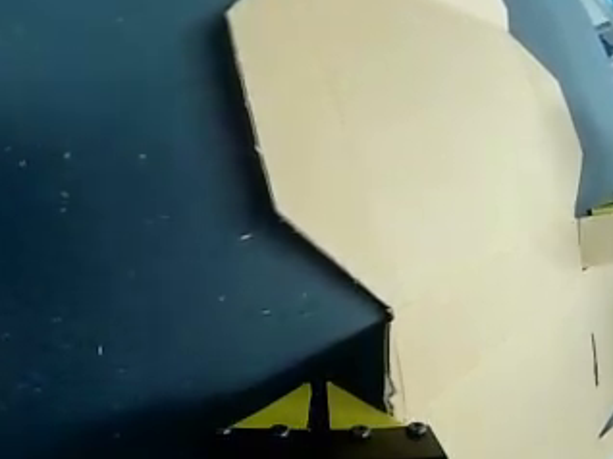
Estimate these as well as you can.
Prompt: Which one is deeper in the image, pixel (39, 222) or pixel (405, 243)?
Response: pixel (405, 243)

Prompt: Give me the difference in range between pixel (448, 12) and pixel (396, 292), the first being farther. Answer in centimeters.
Response: ~6.2 centimetres

Prompt: What's the range from the camera to pixel (369, 432), in centimeters?
Response: ~7.4 centimetres

Prompt: Quick one: depth of pixel (299, 382), in centimeters?
Response: ~11.1 centimetres

Prompt: How much distance separates the camera from pixel (502, 108), in centimeters?
Response: ~20.2 centimetres

